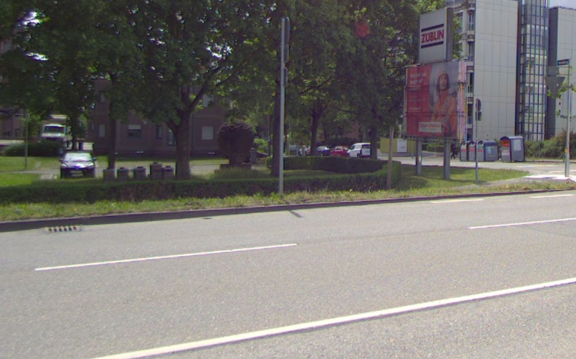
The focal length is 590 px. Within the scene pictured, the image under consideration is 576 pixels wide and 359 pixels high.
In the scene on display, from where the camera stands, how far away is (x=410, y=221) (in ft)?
31.3

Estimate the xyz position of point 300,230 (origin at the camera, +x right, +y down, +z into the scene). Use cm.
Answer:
(22, 72, 893)

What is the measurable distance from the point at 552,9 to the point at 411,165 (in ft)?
178

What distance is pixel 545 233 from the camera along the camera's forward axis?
8.19 m

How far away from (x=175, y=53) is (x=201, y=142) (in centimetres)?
3663

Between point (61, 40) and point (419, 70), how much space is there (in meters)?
14.4

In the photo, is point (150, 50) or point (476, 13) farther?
point (476, 13)

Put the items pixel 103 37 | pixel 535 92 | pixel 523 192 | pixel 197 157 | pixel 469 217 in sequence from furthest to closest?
pixel 535 92 > pixel 197 157 > pixel 103 37 > pixel 523 192 > pixel 469 217

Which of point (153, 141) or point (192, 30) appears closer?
point (192, 30)

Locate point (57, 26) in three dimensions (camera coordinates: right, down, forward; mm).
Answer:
(-5741, -3740, 15739)

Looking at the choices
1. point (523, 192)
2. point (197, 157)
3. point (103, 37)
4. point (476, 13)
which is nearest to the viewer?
point (523, 192)

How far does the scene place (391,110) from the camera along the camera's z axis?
94.9 ft

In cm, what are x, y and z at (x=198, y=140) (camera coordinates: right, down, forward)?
(-768, -336, 5337)

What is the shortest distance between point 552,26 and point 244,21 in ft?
209

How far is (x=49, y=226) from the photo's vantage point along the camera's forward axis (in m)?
10.1

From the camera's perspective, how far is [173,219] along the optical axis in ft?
34.0

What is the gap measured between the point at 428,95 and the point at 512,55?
165 feet

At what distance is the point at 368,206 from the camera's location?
11.3 metres

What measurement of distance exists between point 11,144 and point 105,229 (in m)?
44.5

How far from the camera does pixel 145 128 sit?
51.9m

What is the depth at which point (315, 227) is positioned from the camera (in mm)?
9269

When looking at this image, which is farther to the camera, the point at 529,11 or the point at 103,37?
the point at 529,11

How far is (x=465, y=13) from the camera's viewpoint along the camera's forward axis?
217ft
